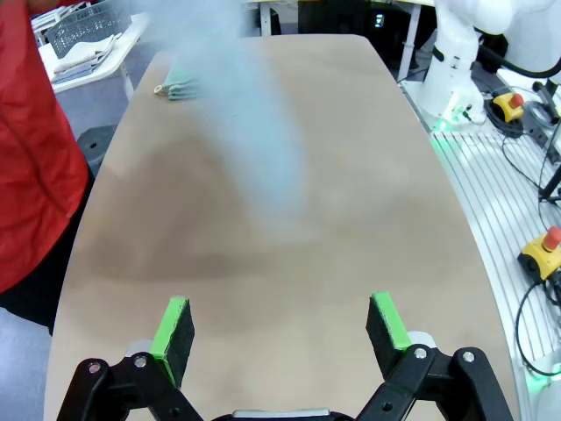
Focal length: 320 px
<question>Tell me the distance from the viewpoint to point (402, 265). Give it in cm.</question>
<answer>38.5 centimetres</answer>
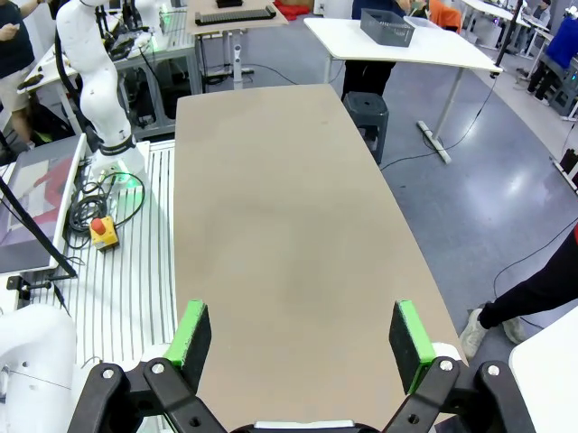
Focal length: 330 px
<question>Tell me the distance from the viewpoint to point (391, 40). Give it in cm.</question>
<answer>154.3 centimetres</answer>
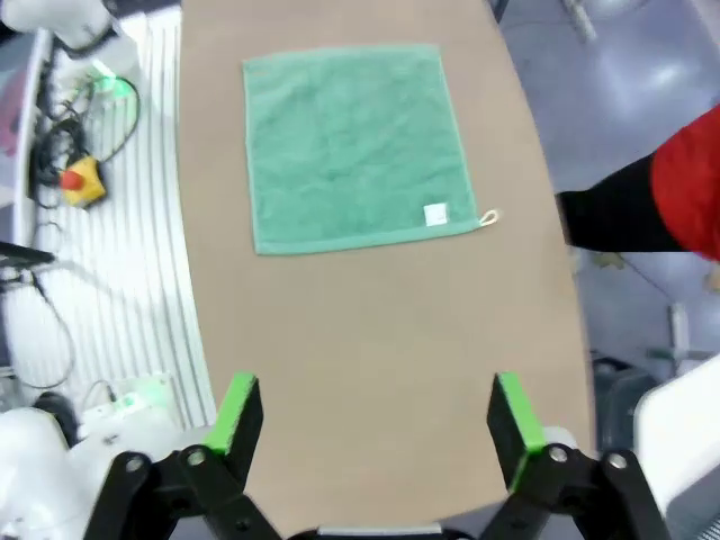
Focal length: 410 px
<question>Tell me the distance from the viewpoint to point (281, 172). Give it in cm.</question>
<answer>59.3 centimetres</answer>
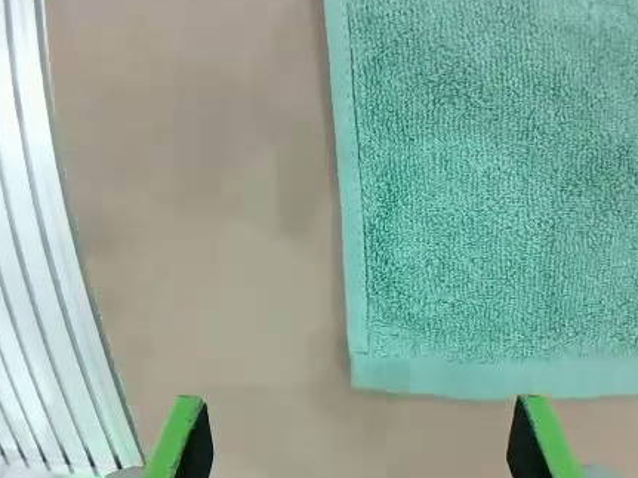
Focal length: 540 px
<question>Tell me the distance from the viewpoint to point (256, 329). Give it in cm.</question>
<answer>20.0 centimetres</answer>
